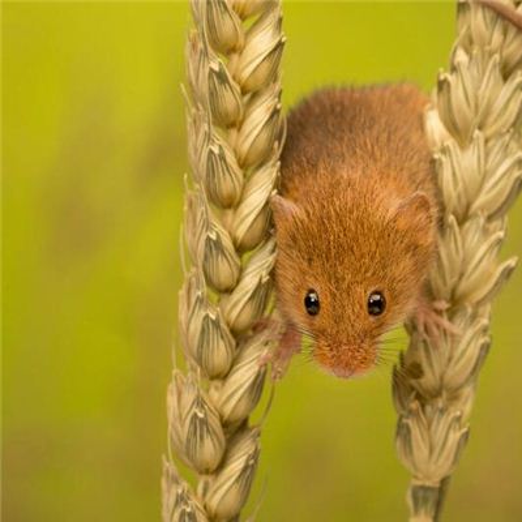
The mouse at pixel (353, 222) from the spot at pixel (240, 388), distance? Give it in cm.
About 2.6 cm.
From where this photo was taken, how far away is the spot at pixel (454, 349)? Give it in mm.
Approximately 166 mm.
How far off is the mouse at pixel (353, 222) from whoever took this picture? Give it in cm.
I'd say 17.2 cm.
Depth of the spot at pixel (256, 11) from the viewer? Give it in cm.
The spot at pixel (256, 11) sits about 15.6 cm away.
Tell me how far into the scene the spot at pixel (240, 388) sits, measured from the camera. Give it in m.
Maybe 0.157 m.
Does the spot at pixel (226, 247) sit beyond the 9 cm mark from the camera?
Yes
